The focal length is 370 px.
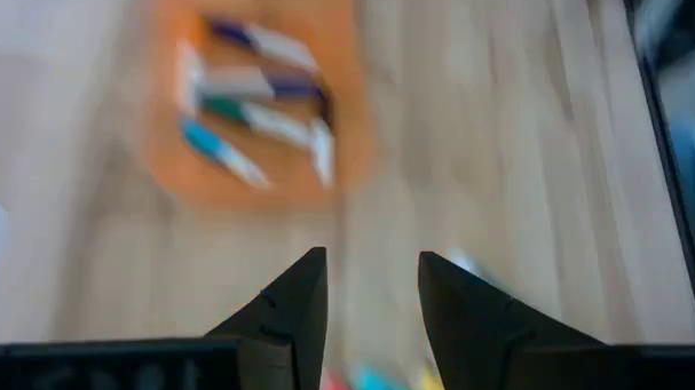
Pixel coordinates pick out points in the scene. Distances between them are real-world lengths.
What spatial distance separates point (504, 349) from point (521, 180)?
0.302m

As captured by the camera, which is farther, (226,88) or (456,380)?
(226,88)

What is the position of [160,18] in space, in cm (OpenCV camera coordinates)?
(-15.1, -14.2, 29.8)

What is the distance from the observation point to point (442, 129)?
32.8 cm

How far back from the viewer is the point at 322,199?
0.926 feet

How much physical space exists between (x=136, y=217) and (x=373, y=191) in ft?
0.560

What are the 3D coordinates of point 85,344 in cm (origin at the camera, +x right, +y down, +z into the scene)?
(-2.6, 1.5, 3.5)

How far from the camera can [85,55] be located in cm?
27.6

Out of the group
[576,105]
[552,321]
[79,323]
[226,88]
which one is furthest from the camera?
[576,105]

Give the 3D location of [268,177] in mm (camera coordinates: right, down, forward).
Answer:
(-59, -13, 277)

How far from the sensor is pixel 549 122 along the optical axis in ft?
1.176

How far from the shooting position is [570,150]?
355 millimetres

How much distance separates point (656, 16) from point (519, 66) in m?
0.175

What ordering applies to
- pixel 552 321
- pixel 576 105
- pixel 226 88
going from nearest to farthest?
pixel 552 321, pixel 226 88, pixel 576 105

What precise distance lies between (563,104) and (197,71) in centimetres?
34.2

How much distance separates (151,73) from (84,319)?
0.591 feet

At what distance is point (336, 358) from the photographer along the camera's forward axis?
24.8 centimetres

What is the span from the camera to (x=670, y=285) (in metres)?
0.333

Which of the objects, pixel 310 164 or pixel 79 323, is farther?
pixel 310 164

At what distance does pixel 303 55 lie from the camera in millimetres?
316

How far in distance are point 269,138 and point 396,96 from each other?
0.119 meters

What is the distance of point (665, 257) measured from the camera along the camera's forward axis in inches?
13.44

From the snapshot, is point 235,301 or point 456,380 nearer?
point 456,380
